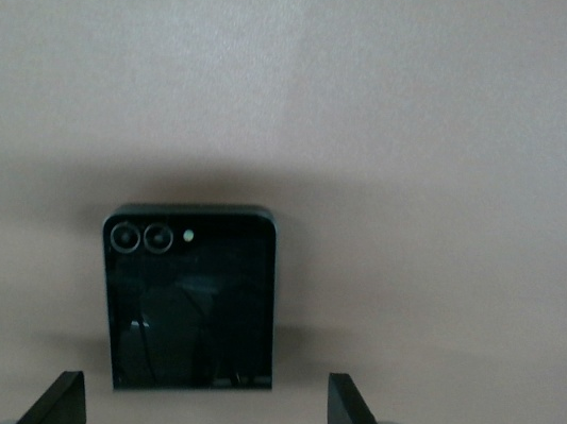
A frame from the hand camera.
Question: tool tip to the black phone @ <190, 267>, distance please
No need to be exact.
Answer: Roughly 2 inches.

